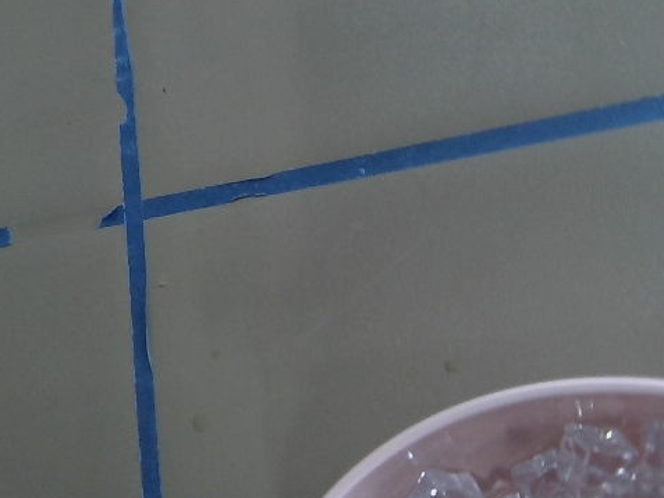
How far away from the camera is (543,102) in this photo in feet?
0.874

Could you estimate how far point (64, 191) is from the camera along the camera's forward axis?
1.057 feet

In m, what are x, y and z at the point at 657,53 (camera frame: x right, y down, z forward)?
(0.130, -0.078, 0.258)

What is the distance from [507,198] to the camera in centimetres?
26.6

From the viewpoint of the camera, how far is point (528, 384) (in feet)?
0.838

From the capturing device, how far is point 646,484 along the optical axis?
203 mm

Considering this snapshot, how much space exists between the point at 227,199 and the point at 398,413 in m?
0.122

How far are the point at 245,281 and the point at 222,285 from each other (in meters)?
0.012

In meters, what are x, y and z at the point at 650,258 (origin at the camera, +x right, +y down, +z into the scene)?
(0.122, 0.003, 0.250)

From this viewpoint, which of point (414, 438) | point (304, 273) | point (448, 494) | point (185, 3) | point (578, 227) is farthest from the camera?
point (185, 3)

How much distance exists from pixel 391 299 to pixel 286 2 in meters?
0.149

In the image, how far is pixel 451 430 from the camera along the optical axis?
16.9 centimetres

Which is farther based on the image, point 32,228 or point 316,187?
point 32,228

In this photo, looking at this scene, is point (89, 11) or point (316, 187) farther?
point (89, 11)

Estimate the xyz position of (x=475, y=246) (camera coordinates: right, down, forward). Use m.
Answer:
(0.059, -0.001, 0.267)

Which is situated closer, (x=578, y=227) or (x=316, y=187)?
(x=578, y=227)

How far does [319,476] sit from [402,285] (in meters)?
0.087

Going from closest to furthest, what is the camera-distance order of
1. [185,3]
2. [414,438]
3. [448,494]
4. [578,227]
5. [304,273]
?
[414,438] → [448,494] → [578,227] → [304,273] → [185,3]

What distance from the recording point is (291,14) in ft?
0.986

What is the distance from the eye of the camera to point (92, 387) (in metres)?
0.305

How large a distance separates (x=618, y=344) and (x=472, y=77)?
0.405 ft

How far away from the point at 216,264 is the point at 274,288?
31 millimetres

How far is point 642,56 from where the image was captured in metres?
0.259
